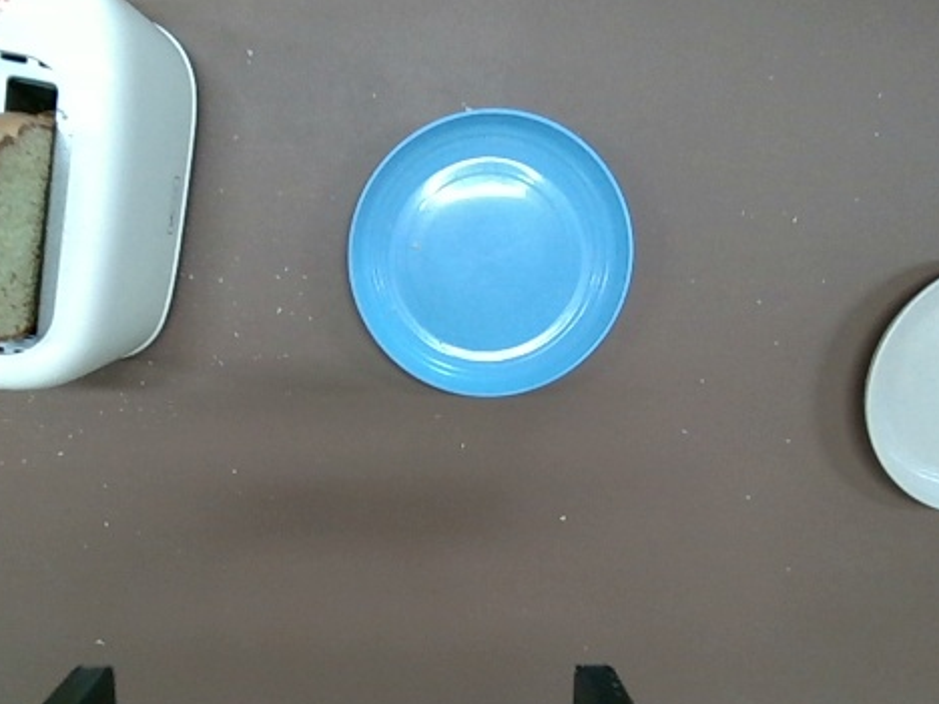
The blue plate seen at [490, 237] to the right of the gripper? Return JSON.
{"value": true}
If the gripper travels 0.9 metres the way it's pointing, do its fingertips stop short of the point level with the blue plate seen at [490, 237]? Return JSON.
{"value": false}
